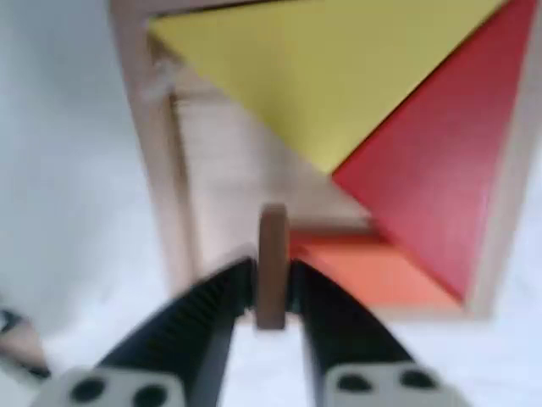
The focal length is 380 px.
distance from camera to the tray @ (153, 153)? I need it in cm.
14.4 cm.
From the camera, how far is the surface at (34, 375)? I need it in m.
0.213 m.
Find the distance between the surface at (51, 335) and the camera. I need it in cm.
19.6 cm.
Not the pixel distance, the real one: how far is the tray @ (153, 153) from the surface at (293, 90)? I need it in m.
0.058 m.
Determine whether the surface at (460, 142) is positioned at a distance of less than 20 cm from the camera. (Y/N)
Y.
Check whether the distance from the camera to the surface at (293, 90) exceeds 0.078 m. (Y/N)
Y.
